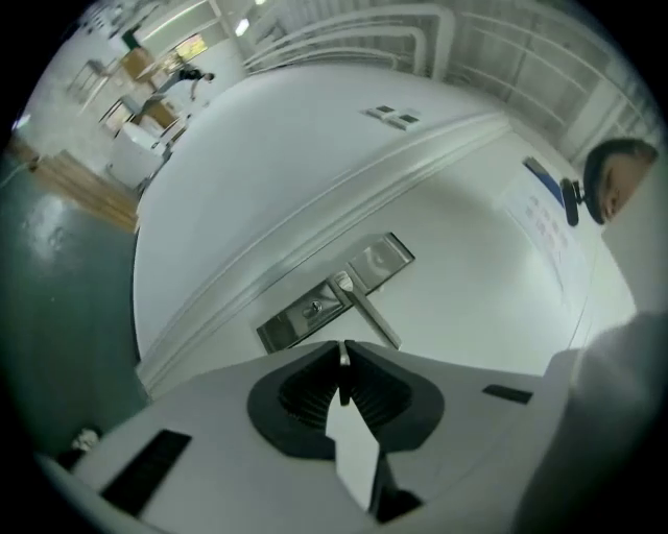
<question>Which is nearer to us in this shot, the round keyhole at (314, 308) or the spot at (197, 296)?</question>
<answer>The round keyhole at (314, 308).</answer>
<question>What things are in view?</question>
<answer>White door, metal handle, lock, paper sheet, person in a dark cap, green floor, gripper</answer>
<question>between the spot at (453, 159) and the spot at (444, 264) which is further from camera</question>
<answer>The spot at (453, 159).</answer>
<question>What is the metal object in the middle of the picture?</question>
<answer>A door handle on a metal plate</answer>
<question>the depth at the spot at (455, 330)?</question>
<answer>About 8.8 inches.</answer>
<question>Identify whichever of the spot at (194, 238) and the spot at (215, 296) lies farther from the camera.</question>
<answer>The spot at (194, 238).</answer>
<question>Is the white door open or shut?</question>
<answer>The white door looks shut.</answer>
